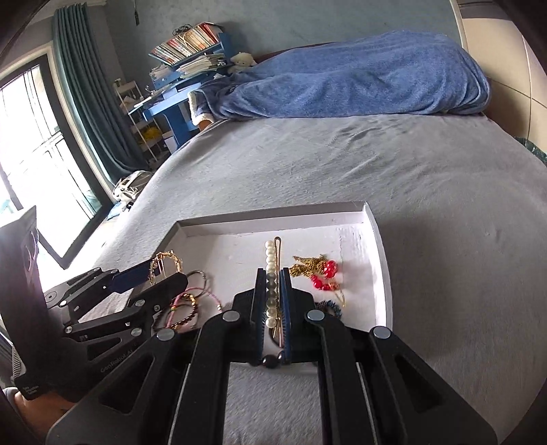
Operator: Estimate how far from the lens the surface at (241,66) is.
Options: 528.3 centimeters | 253.5 centimeters | 1100.9 centimeters | 121.7 centimeters
Robot: 121.7 centimeters
Operator: I'd like the distance from the camera to the surface at (428,185).
Options: 13.1 centimeters | 58.8 centimeters | 124.8 centimeters | 27.7 centimeters
Robot: 27.7 centimeters
Operator: What depth would a depth sensor at the camera report for the surface at (226,301)?
Options: 6.1 centimeters | 22.9 centimeters | 11.8 centimeters | 3.1 centimeters
Robot: 22.9 centimeters
